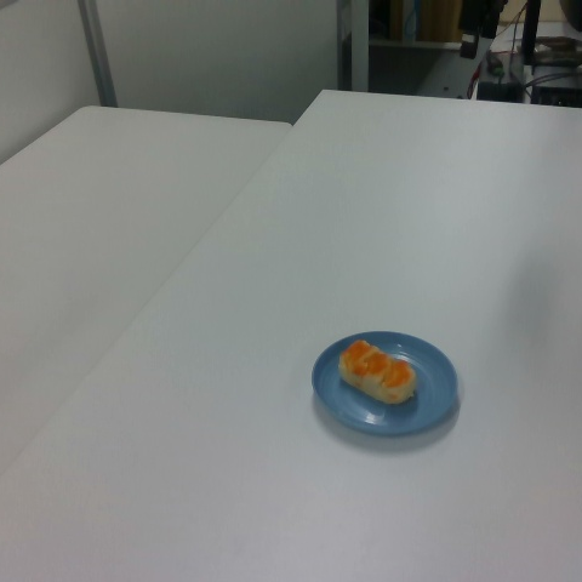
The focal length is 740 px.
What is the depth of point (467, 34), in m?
1.03
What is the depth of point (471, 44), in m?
1.04
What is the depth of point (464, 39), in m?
1.04
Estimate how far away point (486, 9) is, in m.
1.02
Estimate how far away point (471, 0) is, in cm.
99.5
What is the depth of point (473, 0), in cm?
99.3
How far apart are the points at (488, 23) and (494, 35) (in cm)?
2.0
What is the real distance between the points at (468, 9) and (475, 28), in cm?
2.8
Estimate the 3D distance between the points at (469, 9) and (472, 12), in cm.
0.6
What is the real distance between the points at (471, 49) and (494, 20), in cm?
10.0
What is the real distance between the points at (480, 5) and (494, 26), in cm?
12.8
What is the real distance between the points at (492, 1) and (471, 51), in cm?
7.0
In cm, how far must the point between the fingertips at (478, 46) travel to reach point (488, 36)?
4.3
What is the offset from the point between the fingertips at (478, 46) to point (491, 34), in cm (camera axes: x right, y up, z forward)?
2.6, 2.6, 2.3
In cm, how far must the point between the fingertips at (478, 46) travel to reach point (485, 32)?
4.4
